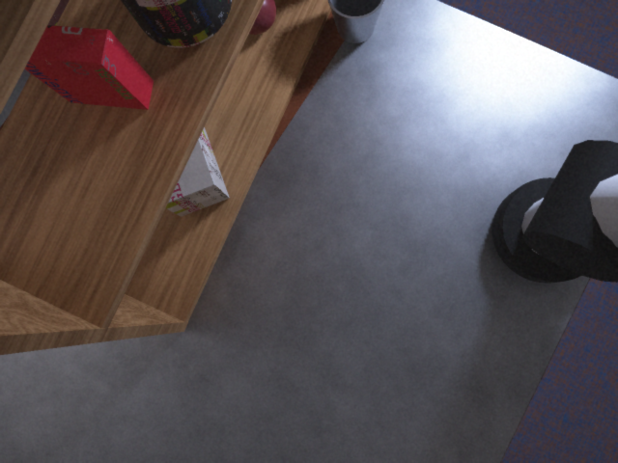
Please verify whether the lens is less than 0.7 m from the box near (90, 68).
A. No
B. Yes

B.

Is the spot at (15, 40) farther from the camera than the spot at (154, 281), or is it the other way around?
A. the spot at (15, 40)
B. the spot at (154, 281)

B.

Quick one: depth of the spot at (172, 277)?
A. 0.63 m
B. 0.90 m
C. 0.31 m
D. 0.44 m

A.

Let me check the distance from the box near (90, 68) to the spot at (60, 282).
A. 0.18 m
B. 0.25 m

A.

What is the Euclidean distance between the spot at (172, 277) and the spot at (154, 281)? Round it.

0.02 m

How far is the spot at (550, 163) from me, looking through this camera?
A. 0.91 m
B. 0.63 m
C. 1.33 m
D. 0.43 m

B.

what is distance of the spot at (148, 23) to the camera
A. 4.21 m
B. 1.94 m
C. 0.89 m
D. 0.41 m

D.

